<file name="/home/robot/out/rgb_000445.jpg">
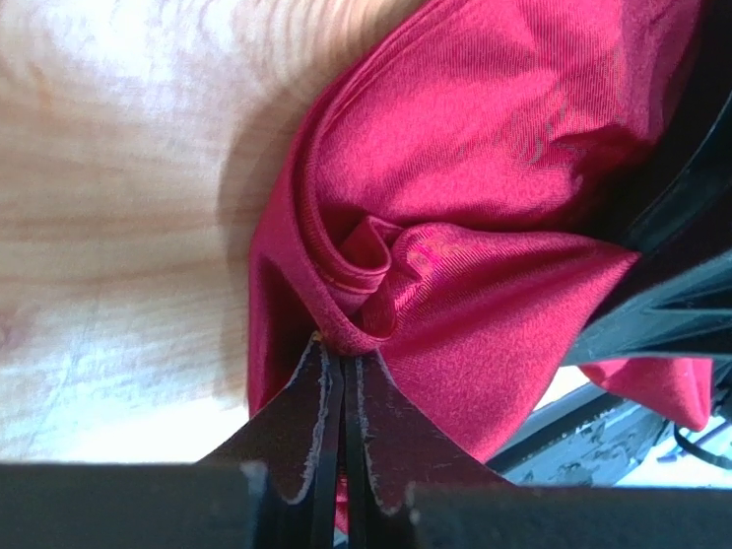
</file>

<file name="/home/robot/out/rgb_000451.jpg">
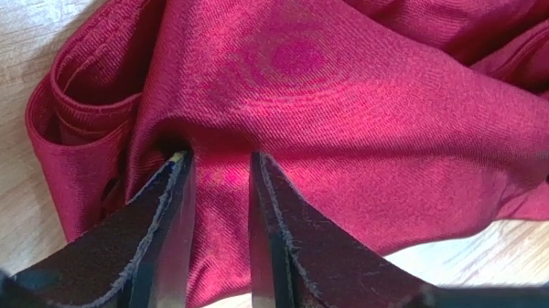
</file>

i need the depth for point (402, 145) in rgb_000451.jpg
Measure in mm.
The camera sees point (402, 145) in rgb_000451.jpg at a depth of 192 mm.

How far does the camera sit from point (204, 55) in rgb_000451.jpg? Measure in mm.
The z-distance from the camera to point (204, 55) in rgb_000451.jpg is 137 mm.

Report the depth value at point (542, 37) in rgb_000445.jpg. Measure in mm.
The camera sees point (542, 37) in rgb_000445.jpg at a depth of 141 mm.

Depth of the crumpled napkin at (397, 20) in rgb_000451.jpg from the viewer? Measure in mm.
The range from the camera to the crumpled napkin at (397, 20) in rgb_000451.jpg is 191 mm.

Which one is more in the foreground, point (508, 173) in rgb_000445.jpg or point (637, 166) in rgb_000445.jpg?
Of point (508, 173) in rgb_000445.jpg and point (637, 166) in rgb_000445.jpg, the camera is closer to point (508, 173) in rgb_000445.jpg.

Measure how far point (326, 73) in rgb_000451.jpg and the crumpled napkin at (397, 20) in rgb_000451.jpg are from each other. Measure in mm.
Measured in 3D, the distance from point (326, 73) in rgb_000451.jpg to the crumpled napkin at (397, 20) in rgb_000451.jpg is 44 mm.

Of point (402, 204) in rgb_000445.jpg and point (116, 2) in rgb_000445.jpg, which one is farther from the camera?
Between point (116, 2) in rgb_000445.jpg and point (402, 204) in rgb_000445.jpg, the object deeper in the scene is point (402, 204) in rgb_000445.jpg.

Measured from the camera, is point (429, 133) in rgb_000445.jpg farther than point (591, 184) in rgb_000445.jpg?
no

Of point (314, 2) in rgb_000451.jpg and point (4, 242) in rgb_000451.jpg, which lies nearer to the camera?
Comparing how far point (314, 2) in rgb_000451.jpg and point (4, 242) in rgb_000451.jpg are from the camera, the nearer is point (4, 242) in rgb_000451.jpg.

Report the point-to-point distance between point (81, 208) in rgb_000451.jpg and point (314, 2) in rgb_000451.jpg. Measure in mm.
The distance separating point (81, 208) in rgb_000451.jpg and point (314, 2) in rgb_000451.jpg is roughly 78 mm.

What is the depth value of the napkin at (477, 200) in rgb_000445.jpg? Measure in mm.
Seen from the camera, the napkin at (477, 200) in rgb_000445.jpg lies at a depth of 157 mm.

